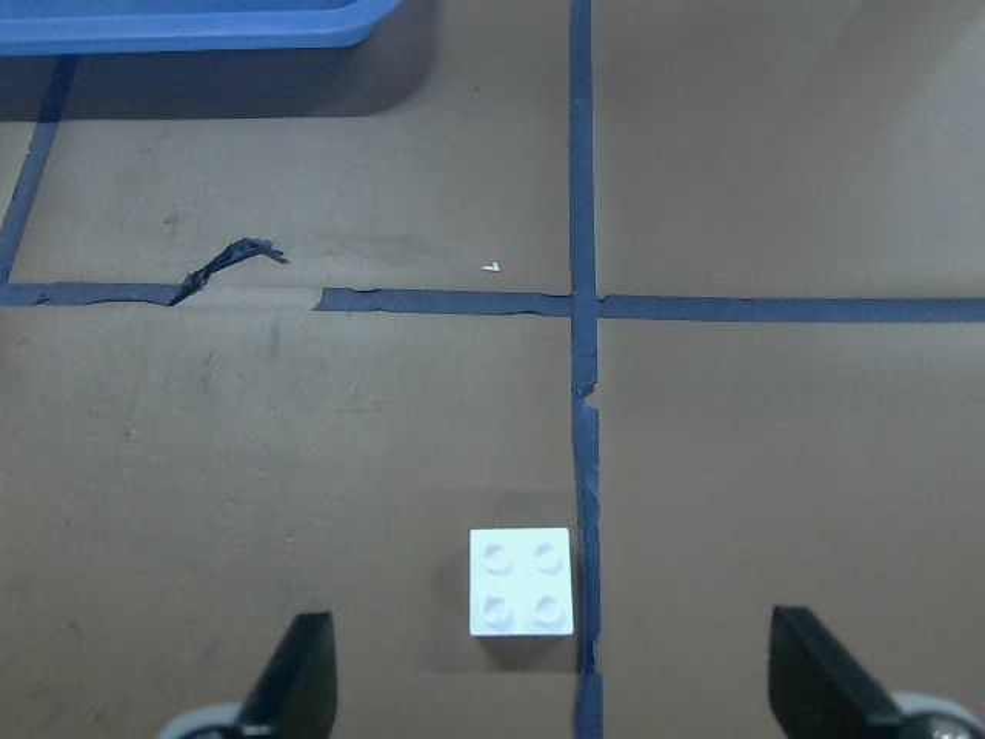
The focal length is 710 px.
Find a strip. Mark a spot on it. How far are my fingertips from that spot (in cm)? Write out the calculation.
Where the fingertips would meet: pixel (550, 632), depth ≈ 16.0 cm
Strip: pixel (336, 299), depth ≈ 27.9 cm
Ahead = object depth - fingertip depth = 27.9 - 16.0 = 11.9 cm
Right of the fingertips ≈ -7.6 cm
Down from the fingertips ≈ -8.6 cm
Straight-line distance = √(ahead² + right² + down²) = √(11.9² + (-7.6)² + (-8.6)²) = 16.5 cm
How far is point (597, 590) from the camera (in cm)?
23.6
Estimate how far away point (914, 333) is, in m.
0.267
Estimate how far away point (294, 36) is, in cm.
29.2
